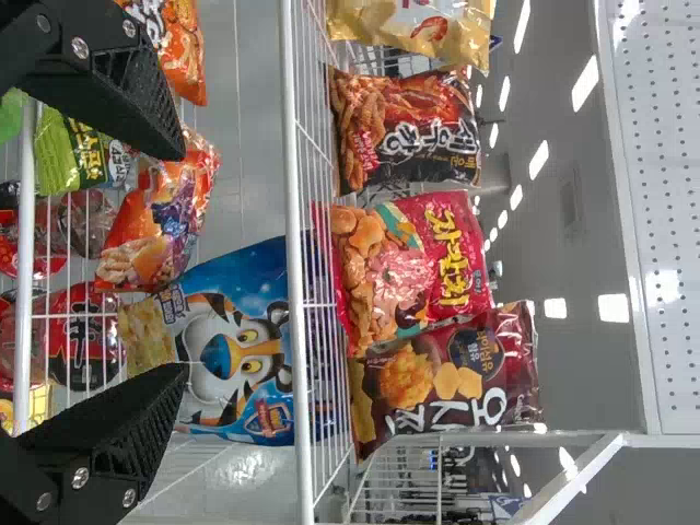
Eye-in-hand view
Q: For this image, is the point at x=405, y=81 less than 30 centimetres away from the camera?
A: No
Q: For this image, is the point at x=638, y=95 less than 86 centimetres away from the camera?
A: Yes
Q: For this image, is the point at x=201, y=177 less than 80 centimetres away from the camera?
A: Yes
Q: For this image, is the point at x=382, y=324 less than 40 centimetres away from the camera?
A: No
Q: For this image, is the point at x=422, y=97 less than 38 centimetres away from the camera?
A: No
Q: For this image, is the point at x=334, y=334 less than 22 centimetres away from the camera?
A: No
